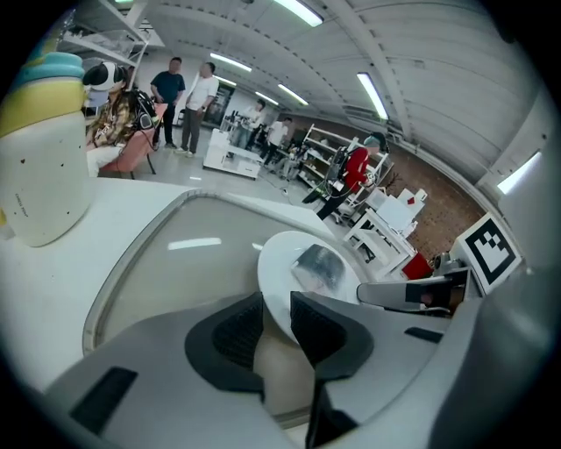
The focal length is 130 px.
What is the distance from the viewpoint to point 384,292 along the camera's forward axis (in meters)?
0.12

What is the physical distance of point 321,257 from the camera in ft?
0.51

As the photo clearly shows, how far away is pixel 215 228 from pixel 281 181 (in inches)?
128.41

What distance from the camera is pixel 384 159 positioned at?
98.70 inches

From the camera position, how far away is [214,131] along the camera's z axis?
168.4 cm

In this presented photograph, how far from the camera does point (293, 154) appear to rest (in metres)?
3.39

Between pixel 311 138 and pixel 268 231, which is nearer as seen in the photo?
pixel 268 231

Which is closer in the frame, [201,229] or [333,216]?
[201,229]

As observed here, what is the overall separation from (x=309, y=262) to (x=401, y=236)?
1508mm

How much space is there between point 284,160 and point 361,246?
2.88 metres

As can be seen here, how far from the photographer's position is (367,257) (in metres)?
2.17

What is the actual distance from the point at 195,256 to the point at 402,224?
161.9 centimetres

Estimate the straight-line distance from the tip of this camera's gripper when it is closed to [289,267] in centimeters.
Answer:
3.1

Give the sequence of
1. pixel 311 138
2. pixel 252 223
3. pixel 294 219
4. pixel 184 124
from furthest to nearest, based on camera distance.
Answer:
pixel 311 138
pixel 184 124
pixel 294 219
pixel 252 223

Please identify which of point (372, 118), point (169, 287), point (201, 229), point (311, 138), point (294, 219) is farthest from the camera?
point (311, 138)

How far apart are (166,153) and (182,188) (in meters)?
2.71

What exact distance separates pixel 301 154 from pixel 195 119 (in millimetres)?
2765

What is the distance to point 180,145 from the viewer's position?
2067mm

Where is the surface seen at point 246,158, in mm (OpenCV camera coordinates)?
(-589, -1179, 2168)

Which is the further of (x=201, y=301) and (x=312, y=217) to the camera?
(x=312, y=217)

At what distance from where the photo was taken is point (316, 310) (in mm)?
73

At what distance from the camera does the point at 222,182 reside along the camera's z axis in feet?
6.03

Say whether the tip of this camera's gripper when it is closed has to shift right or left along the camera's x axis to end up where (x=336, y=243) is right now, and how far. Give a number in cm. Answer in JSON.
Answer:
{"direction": "right", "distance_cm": 12.0}

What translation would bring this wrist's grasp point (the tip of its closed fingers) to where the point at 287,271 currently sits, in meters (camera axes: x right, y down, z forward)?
(0.000, -0.003, 0.027)

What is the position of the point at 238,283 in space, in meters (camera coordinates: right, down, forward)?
(-0.042, 0.061, 0.127)

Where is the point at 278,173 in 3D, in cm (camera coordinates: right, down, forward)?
(-4.9, -145.0, 357.7)

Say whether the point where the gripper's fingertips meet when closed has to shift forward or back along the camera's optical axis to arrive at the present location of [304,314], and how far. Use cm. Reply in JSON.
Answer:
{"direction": "back", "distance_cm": 2.7}
